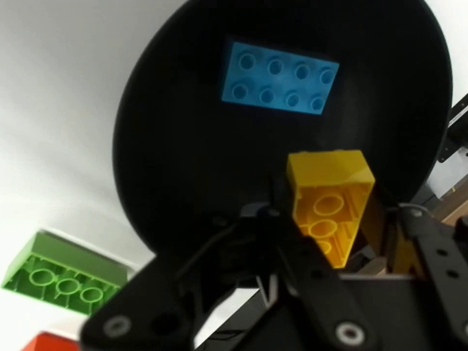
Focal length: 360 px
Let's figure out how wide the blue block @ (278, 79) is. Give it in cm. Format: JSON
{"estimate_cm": 3.2}
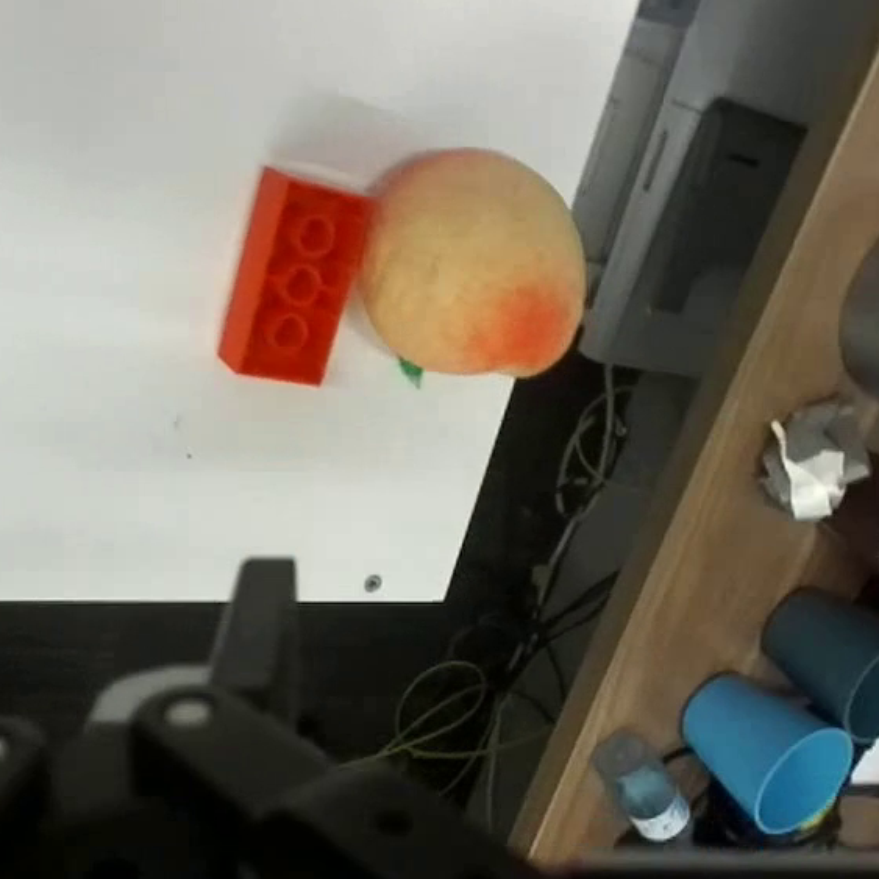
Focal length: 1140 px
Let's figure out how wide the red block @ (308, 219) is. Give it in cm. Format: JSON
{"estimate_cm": 3.6}
